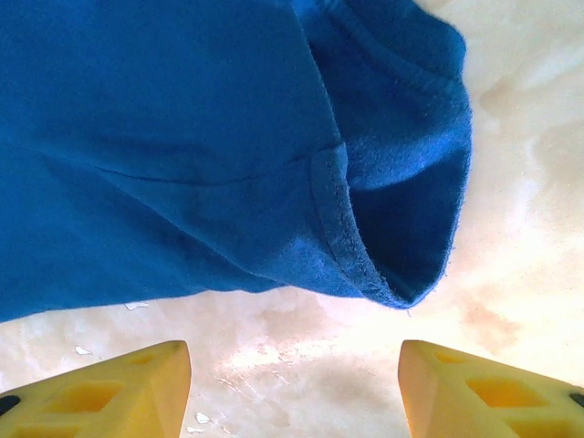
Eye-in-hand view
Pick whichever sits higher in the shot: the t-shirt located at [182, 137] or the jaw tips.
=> the t-shirt located at [182, 137]
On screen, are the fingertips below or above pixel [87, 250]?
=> below
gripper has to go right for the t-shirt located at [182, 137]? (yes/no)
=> no
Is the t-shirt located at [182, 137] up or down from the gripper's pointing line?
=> up
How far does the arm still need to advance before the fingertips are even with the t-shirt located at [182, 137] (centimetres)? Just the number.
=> 7.4
